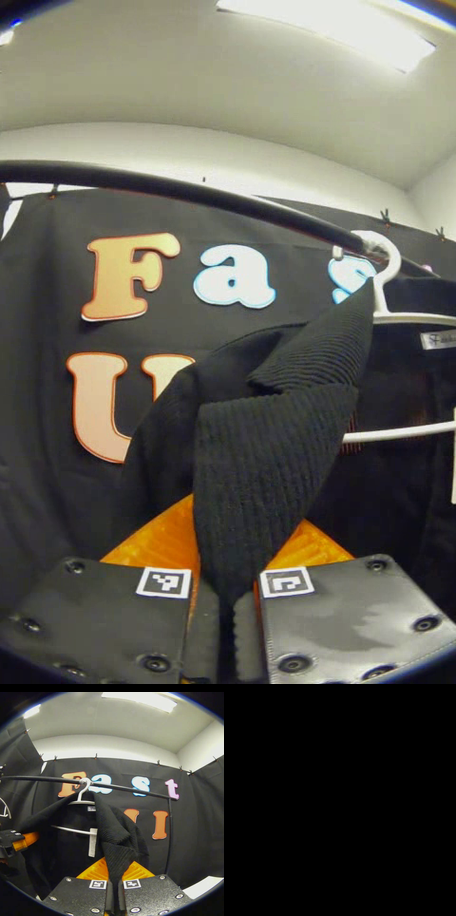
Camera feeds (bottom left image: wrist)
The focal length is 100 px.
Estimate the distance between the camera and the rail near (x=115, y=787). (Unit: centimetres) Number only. 37
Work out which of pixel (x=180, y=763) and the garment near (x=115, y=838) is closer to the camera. garment near (x=115, y=838)
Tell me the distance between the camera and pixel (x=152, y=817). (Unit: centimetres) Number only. 86
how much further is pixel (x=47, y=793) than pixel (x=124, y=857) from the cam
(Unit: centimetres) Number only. 81
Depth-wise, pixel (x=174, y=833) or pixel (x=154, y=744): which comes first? pixel (x=174, y=833)
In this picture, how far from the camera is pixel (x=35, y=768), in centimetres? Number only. 89
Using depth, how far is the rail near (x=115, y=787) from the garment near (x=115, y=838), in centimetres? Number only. 27
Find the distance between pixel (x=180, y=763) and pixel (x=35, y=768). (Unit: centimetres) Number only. 278
